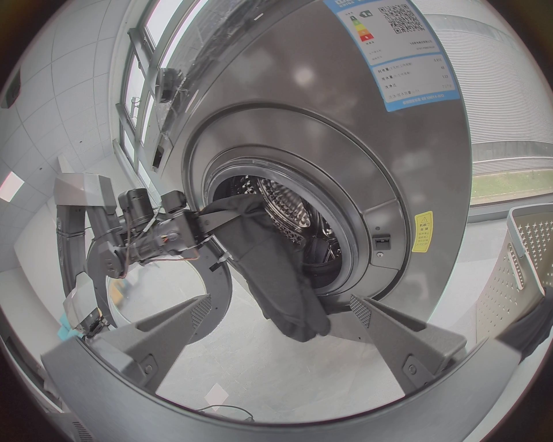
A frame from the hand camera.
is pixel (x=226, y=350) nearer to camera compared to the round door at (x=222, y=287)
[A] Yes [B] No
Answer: [B] No
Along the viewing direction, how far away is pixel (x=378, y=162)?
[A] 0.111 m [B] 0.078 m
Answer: [A] 0.111 m
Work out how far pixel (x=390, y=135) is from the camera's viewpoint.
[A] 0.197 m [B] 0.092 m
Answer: [B] 0.092 m
